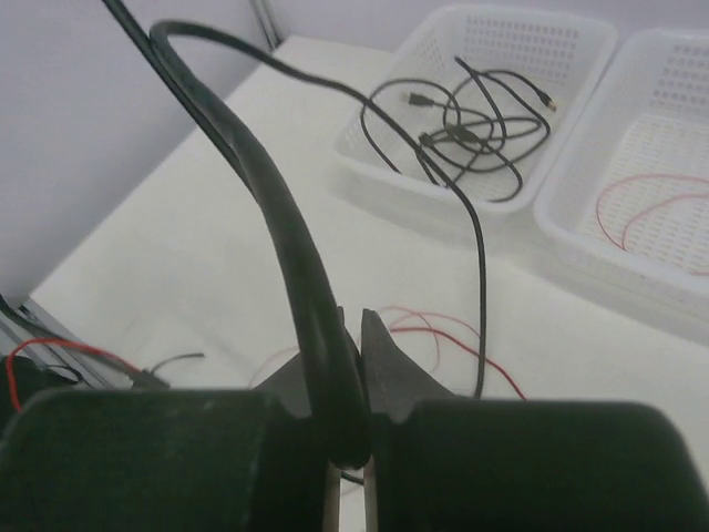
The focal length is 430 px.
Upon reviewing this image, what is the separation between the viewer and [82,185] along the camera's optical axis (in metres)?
0.739

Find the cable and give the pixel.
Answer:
[271, 211]

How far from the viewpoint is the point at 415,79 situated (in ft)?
2.121

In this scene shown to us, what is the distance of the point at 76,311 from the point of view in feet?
2.085

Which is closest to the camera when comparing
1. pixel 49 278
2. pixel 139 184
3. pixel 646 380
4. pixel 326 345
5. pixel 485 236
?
pixel 326 345

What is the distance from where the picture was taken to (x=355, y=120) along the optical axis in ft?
1.883

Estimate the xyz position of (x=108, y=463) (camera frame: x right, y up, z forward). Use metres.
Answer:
(-0.018, -0.014, 0.031)

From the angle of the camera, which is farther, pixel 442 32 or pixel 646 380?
pixel 442 32

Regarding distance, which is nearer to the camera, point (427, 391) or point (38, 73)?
point (427, 391)

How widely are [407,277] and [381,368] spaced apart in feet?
1.501

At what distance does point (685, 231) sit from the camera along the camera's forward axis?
494mm

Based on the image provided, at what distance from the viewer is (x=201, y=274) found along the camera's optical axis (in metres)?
0.620

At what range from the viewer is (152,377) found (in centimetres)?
54.4

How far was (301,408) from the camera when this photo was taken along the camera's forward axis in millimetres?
70

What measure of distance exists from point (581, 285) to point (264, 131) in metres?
0.561

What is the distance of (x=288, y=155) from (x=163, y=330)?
0.335m

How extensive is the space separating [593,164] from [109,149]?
2.502ft

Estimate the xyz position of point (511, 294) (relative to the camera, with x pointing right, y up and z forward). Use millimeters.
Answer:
(182, -27, 504)
